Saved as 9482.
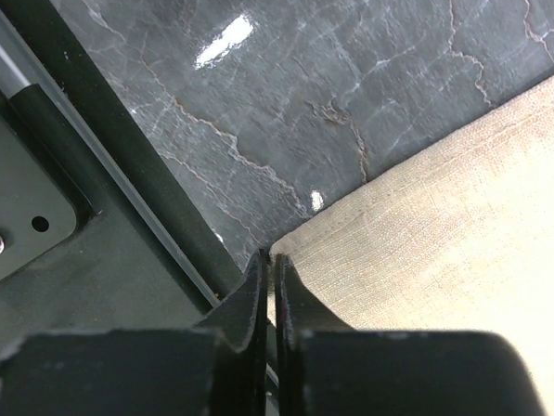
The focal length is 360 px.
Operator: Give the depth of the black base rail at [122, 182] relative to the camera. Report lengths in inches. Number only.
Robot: 5.7
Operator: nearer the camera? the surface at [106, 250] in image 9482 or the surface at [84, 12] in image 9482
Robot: surface at [84, 12] in image 9482
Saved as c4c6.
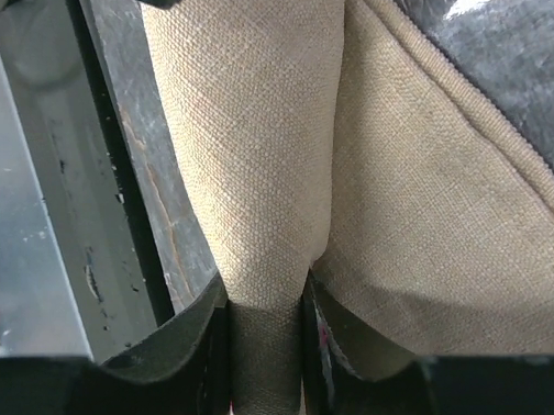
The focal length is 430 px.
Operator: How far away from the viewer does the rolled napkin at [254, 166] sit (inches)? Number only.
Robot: 4.1
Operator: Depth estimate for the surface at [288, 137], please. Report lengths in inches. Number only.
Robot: 4.1
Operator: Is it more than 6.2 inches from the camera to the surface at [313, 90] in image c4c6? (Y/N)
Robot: N
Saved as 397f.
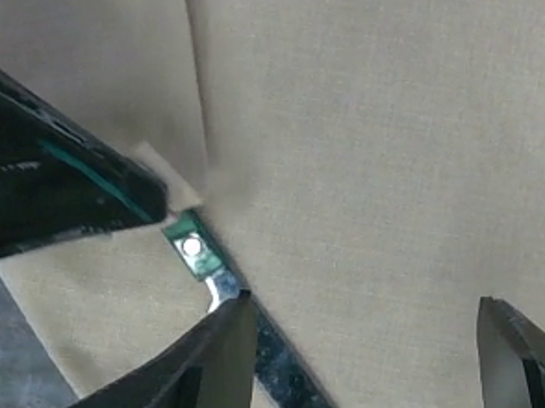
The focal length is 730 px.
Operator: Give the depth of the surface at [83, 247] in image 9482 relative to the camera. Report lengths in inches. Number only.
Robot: 5.8
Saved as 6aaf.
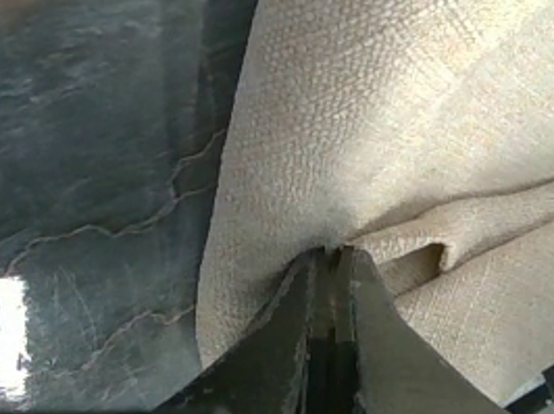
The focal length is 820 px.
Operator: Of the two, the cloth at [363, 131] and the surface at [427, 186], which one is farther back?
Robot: surface at [427, 186]
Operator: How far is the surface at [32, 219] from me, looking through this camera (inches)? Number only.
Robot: 4.3
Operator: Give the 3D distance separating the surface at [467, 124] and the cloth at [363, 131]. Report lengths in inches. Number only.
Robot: 1.4
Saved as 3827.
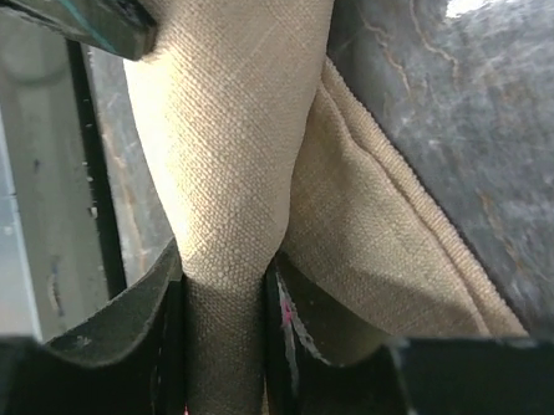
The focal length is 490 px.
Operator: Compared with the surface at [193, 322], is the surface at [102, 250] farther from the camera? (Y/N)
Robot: Y
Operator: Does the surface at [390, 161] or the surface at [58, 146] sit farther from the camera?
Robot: surface at [58, 146]
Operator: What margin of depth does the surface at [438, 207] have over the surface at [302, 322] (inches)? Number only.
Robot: 1.1
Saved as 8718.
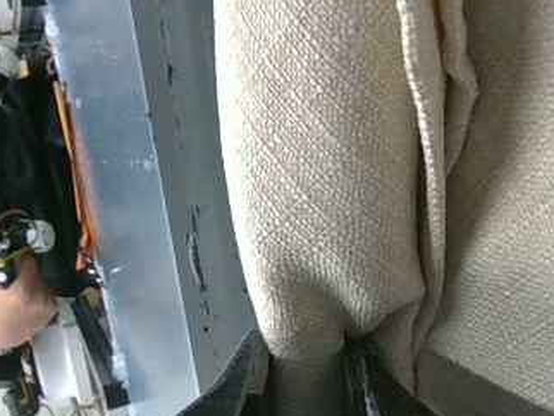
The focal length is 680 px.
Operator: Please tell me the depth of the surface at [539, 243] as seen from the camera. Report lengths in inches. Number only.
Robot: 4.0
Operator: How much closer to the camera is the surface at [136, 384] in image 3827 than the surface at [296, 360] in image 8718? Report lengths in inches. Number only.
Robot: 2.6
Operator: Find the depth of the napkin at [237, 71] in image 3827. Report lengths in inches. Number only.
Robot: 4.1
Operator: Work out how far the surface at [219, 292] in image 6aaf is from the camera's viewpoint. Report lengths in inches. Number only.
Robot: 5.4
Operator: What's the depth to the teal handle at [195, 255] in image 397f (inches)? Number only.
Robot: 10.6
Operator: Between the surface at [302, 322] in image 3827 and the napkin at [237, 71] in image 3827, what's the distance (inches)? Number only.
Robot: 2.1
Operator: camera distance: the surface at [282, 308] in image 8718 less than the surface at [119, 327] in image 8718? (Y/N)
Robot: Y
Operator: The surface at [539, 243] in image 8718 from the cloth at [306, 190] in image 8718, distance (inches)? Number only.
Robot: 1.5
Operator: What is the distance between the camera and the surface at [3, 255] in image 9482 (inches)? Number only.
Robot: 5.4
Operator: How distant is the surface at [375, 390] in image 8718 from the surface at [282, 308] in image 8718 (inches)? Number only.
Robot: 0.9
